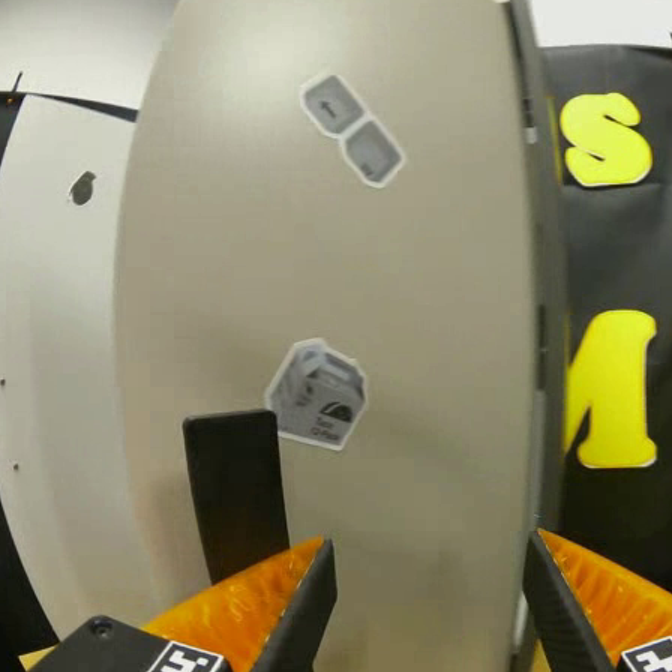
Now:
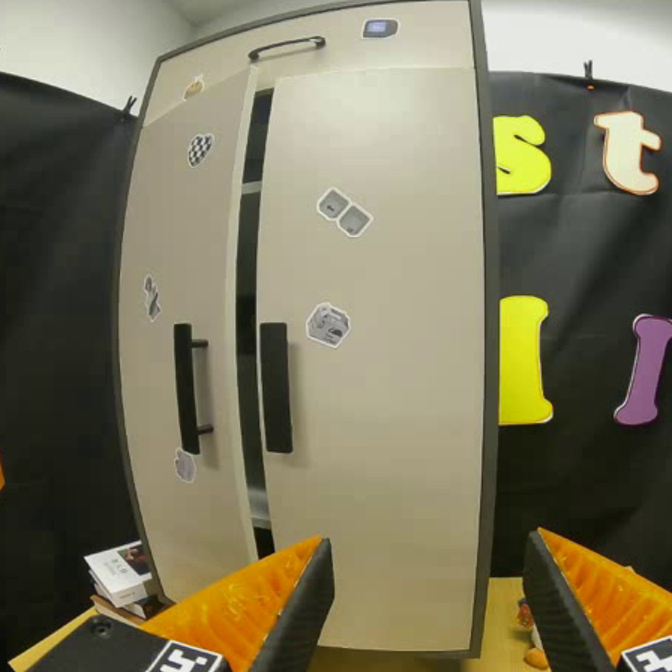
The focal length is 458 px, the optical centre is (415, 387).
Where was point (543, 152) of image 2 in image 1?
[639, 134]
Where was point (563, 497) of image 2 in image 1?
[654, 547]
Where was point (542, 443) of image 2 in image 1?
[640, 490]
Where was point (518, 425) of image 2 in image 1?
[614, 469]
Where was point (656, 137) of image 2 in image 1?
out of view
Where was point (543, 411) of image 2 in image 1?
[645, 453]
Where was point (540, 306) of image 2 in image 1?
[646, 323]
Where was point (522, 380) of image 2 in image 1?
[624, 415]
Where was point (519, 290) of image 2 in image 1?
[619, 303]
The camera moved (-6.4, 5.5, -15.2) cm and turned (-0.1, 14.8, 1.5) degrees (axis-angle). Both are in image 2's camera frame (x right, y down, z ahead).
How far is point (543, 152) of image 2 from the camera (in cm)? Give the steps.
In image 1: (639, 134)
Lens distortion: too large to triangulate
Estimated depth ≈ 81.6 cm
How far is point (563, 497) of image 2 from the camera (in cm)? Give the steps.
In image 1: (654, 547)
Lens distortion: too large to triangulate
Estimated depth ≈ 92.6 cm
